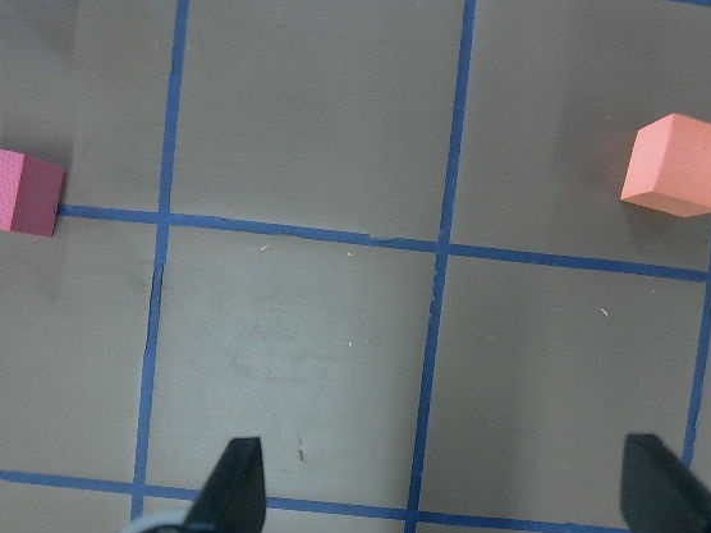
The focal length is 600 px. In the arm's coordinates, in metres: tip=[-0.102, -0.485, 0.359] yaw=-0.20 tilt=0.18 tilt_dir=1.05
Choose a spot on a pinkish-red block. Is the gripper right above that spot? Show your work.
Pinkish-red block: at (21, 184)
Spot straight below the gripper: (399, 334)
Offset right in the image ≈ -0.285 m
Offset up in the image ≈ 0.124 m
Image right, in the arm's axes = (cos(yaw), sin(yaw)) = (cos(-0.20), sin(-0.20)) = (0.980, -0.199)
Image up, in the arm's axes = (-sin(yaw), cos(yaw)) = (0.199, 0.980)
Move = offset right · image right + offset up · image up = -0.285 · (0.980, -0.199) + 0.124 · (0.199, 0.980) = (-0.255, 0.178) m
New position = tip + move = (-0.102, -0.485) + (-0.255, 0.178) = (-0.357, -0.307) m
Distance to move = √((-0.255)² + 0.178²) = 0.311 m
Lined up (within 0.02 m)? 0.311 ≥ 0.02, so no
